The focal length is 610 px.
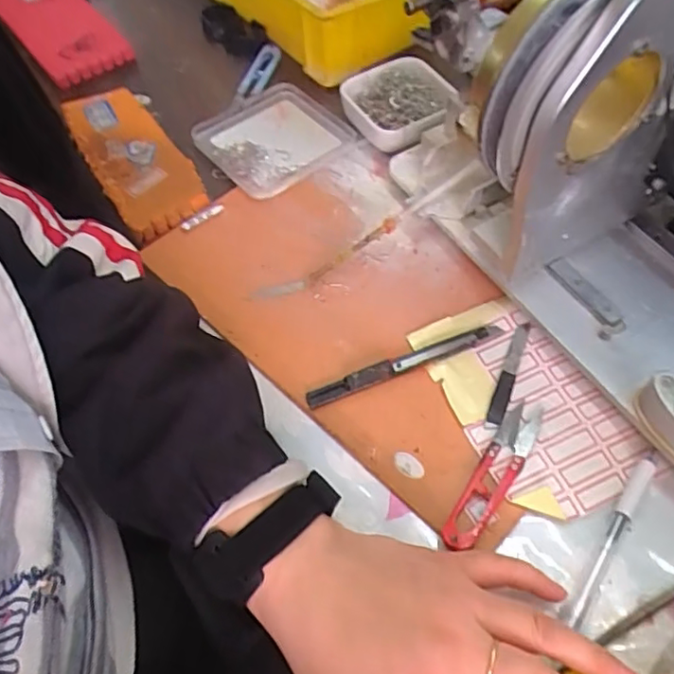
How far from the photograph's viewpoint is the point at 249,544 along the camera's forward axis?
301 mm

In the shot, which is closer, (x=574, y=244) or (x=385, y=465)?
(x=385, y=465)

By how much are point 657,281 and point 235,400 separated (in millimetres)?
293

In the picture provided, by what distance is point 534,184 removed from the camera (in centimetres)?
33.6

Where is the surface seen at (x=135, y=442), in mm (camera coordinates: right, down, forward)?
(-103, 54, 311)

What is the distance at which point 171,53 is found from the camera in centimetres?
60.2

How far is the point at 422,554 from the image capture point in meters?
0.315

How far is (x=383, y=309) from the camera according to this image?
0.424 m

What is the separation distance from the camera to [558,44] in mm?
275

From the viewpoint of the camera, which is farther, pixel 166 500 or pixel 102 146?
pixel 102 146

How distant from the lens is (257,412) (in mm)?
348

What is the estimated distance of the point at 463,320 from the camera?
16.34 inches

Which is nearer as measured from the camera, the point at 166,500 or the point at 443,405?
the point at 166,500

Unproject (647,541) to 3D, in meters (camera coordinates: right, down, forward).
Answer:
(0.172, 0.114, 0.337)

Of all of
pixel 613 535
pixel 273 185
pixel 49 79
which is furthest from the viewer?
pixel 49 79

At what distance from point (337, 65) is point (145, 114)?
182 millimetres

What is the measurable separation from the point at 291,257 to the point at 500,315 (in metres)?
0.156

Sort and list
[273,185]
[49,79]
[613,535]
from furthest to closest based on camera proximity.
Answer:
[49,79] → [273,185] → [613,535]

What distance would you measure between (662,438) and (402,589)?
0.172 metres

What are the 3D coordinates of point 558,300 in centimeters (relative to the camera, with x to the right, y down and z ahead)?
(14.9, -2.4, 40.8)

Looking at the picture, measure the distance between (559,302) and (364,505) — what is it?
0.617 ft

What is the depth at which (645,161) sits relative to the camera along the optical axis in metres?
0.371

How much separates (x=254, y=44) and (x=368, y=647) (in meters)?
0.533
